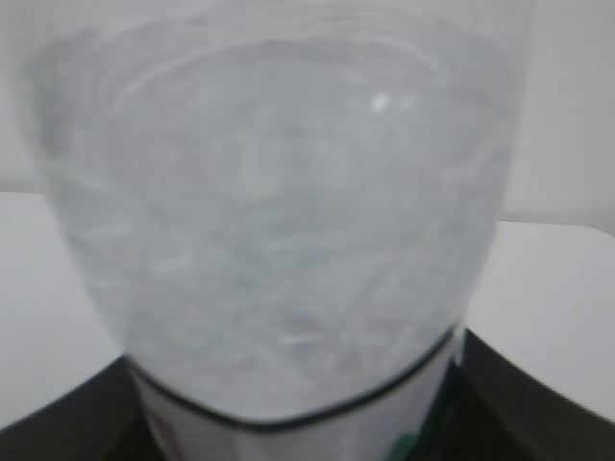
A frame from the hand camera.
**Determine whether the spot at (x=528, y=150) is positioned farther from the camera than the spot at (x=56, y=296).**
yes

